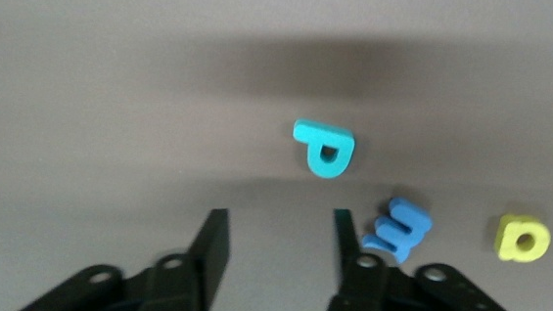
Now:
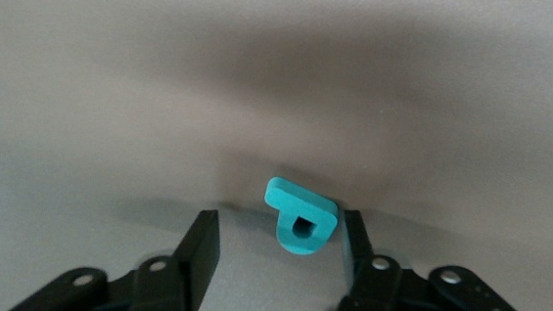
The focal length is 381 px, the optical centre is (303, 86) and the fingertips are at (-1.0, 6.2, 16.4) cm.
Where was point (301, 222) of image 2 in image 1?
[326, 149]
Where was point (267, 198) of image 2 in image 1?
[295, 134]
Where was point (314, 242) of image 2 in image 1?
[338, 164]
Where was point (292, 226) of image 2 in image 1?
[319, 153]
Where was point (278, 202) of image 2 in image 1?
[305, 136]
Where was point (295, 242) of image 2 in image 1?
[322, 165]
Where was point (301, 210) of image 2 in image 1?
[325, 139]
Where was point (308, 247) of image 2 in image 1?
[334, 169]
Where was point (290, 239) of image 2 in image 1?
[319, 167]
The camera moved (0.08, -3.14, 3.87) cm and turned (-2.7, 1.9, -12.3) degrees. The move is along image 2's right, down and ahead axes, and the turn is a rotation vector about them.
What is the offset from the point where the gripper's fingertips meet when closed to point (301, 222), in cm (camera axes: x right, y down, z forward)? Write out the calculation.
Same point in image 1: (326, 149)
Lens distortion: small
Without the rotation = (326, 149) rotated by (2.7, -1.9, 12.3) degrees = (301, 133)
Disparity in y = 133 - 222 = -89 px
Pixels from centre = 133 - 86 = 47 px
Depth = (focal length * move down - pixels from centre * move ahead) / disparity = (381 * (-3.14) - 47 * 3.87) / (-89) = (-1196.34 - 181.89) / (-89) = -1378.23 / (-89) = 15.5 cm
Right of the camera = (x - centre x) * depth / focal length = (301 - 303) * 15.5 / 381 = -0.1 cm
Down from the camera = (y - centre y) * depth / focal length = (222 - 86) * 15.5 / 381 = 5.5 cm
From the fingertips = (right, down, depth) - fingertips = (-0.1, 5.5, 15.5) - (-1.0, 6.2, 16.4) = (0.9, -0.7, -0.9) cm
If I closed now, would that point be between the fingertips? yes
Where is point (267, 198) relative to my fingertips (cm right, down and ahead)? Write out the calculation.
Same point in image 1: (295, 134)
Lens distortion: small
Without the rotation = (295, 134) rotated by (2.7, -1.9, 12.3) degrees = (274, 112)
Disparity in y = 112 - 198 = -86 px
Pixels from centre = 112 - 86 = 26 px
Depth = (focal length * move down - pixels from centre * move ahead) / disparity = (381 * (-3.14) - 26 * 3.87) / (-86) = (-1196.34 - 100.62) / (-86) = -1296.96 / (-86) = 15.1 cm
Right of the camera = (x - centre x) * depth / focal length = (267 - 303) * 15.1 / 381 = -1.4 cm
Down from the camera = (y - centre y) * depth / focal length = (198 - 86) * 15.1 / 381 = 4.4 cm
From the fingertips = (right, down, depth) - fingertips = (-1.4, 4.4, 15.1) - (-1.0, 6.2, 16.4) = (-0.4, -1.8, -1.3) cm
If I closed now, would that point be between the fingertips? no
